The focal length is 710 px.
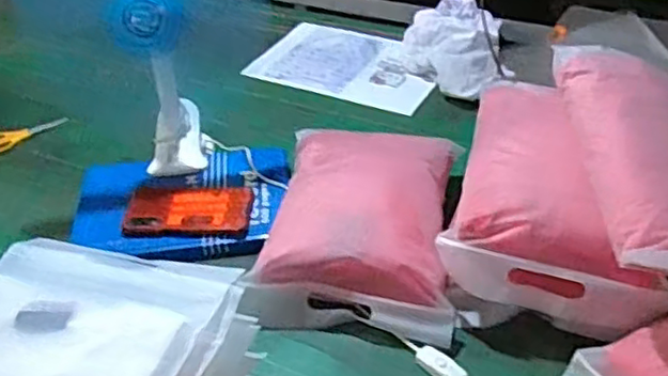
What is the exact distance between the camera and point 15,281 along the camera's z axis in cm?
66.9

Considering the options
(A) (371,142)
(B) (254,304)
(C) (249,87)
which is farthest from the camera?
(C) (249,87)

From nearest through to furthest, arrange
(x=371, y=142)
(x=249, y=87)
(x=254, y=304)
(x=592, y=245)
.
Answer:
(x=592, y=245), (x=254, y=304), (x=371, y=142), (x=249, y=87)

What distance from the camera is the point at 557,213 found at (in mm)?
734

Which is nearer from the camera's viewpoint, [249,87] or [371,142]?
[371,142]

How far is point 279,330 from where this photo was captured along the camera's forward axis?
78.3cm

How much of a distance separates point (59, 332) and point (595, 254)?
513 millimetres

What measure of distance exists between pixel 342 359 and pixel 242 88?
0.62 m

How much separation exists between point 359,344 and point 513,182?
9.60 inches

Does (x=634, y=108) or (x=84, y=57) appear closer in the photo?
(x=634, y=108)

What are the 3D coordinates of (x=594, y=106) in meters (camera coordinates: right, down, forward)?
(0.276, -0.087, 0.750)

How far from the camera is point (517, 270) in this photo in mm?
740

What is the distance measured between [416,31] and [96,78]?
618 millimetres

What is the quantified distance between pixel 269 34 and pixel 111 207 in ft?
1.88

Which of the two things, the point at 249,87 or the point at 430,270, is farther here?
the point at 249,87

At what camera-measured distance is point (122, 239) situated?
2.965 feet

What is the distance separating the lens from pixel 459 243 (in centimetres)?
75.0

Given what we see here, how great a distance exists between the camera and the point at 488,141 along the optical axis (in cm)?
84.1

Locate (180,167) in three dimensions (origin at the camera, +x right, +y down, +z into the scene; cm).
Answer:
(-22.0, -3.0, 100.6)

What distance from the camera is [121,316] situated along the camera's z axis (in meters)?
0.63

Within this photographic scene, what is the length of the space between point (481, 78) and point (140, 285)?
26.74 inches

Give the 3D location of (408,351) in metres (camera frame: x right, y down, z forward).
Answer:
(0.079, 0.174, 0.749)

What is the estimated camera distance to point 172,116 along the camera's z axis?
1.00 metres
